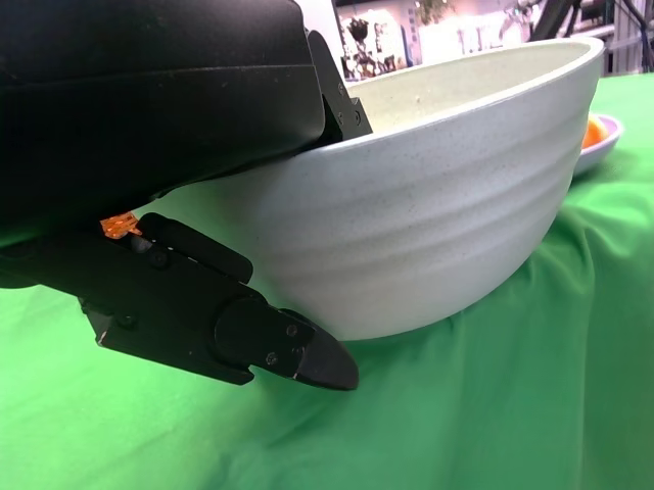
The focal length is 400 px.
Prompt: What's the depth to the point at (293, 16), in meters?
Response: 0.096

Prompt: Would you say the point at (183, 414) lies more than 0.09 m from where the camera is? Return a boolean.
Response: True

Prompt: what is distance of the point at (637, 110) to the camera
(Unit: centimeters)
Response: 42.7

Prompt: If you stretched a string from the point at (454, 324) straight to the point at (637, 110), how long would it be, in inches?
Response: 16.3

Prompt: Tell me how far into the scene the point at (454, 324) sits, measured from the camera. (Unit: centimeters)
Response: 17.4

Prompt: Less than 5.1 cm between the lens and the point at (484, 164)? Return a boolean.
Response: False

